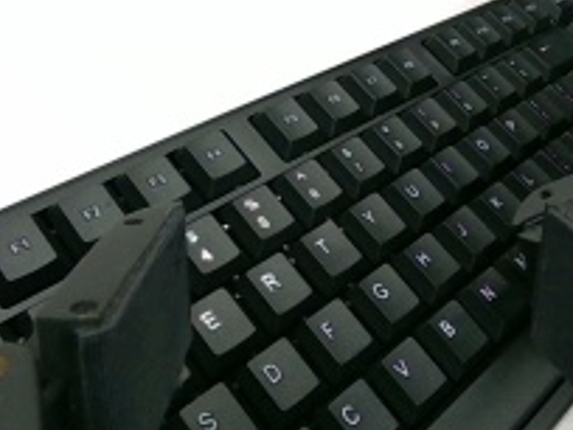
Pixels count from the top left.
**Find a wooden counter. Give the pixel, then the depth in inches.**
I can't tell, because I don't see any wooden counter.

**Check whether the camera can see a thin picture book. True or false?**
False

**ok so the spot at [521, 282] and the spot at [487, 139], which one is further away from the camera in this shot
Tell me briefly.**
The farther one is the spot at [487, 139].

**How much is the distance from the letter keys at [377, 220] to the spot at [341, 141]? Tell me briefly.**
I'd say 1.2 inches.

